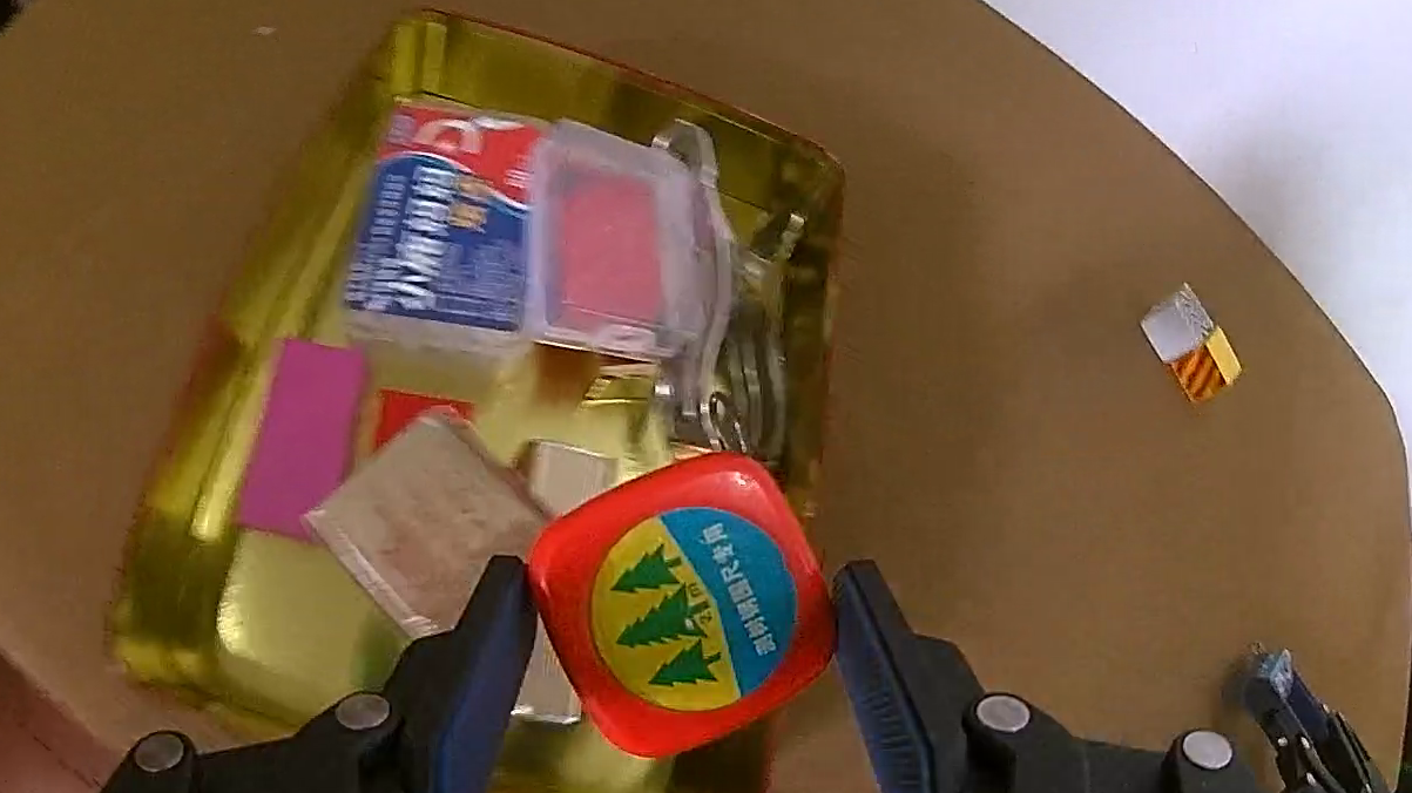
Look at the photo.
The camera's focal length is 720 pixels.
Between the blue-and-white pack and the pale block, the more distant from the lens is the blue-and-white pack.
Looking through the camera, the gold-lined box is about one hundred ninety-four millimetres away.
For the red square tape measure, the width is forty-five millimetres.
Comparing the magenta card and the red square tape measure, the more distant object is the magenta card.
